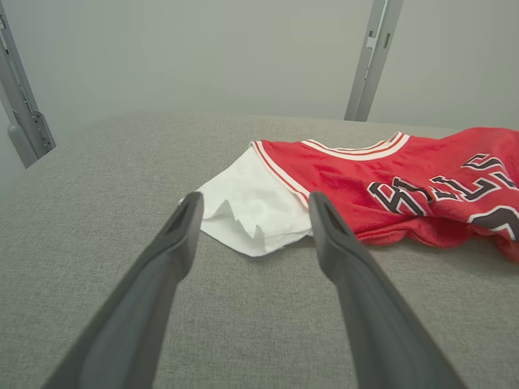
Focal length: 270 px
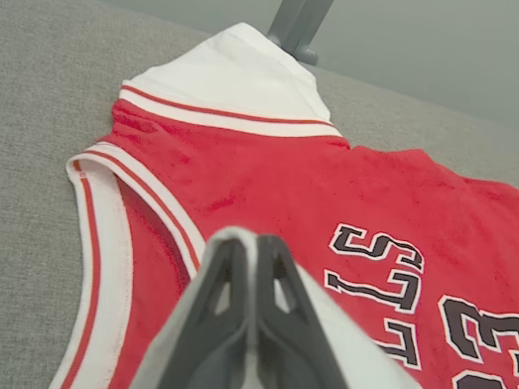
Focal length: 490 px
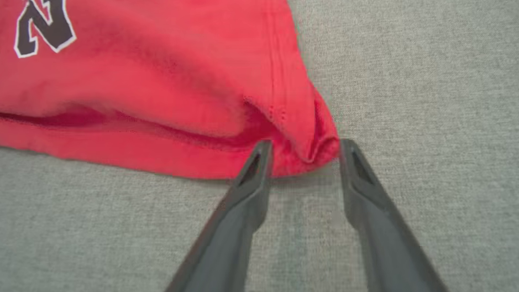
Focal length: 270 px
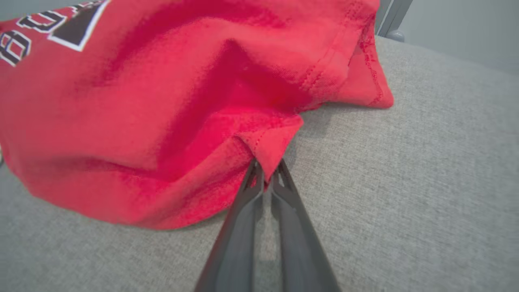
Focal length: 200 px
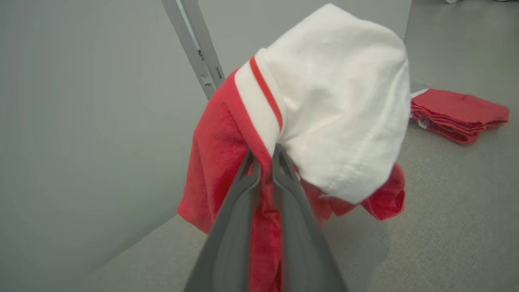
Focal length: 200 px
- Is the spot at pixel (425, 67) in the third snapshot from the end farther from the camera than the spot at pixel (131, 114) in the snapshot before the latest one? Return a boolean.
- True
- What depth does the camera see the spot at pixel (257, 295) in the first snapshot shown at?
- Around 209mm
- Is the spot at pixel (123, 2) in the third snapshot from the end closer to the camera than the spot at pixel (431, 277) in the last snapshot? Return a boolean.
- True
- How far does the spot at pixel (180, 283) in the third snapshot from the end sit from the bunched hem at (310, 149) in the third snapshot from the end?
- Around 71mm
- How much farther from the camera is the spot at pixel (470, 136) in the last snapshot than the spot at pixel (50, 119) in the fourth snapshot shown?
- 228mm
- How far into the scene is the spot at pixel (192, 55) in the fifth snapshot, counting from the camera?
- Around 524mm
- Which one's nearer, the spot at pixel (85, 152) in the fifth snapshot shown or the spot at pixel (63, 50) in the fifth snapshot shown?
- The spot at pixel (63, 50) in the fifth snapshot shown
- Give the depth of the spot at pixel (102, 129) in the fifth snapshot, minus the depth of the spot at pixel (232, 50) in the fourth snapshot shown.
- 371mm
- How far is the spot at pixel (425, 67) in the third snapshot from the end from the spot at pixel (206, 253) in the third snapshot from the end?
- Around 148mm
